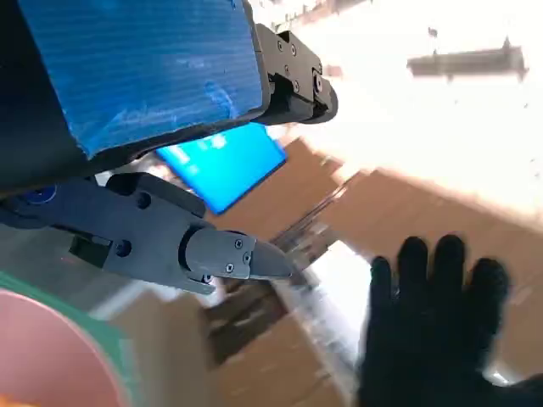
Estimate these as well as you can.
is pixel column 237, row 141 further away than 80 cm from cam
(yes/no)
Yes.
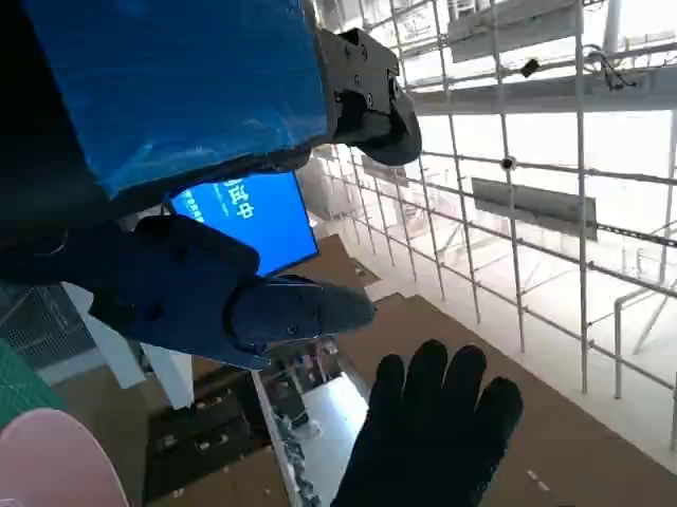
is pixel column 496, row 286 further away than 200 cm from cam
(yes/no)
Yes.
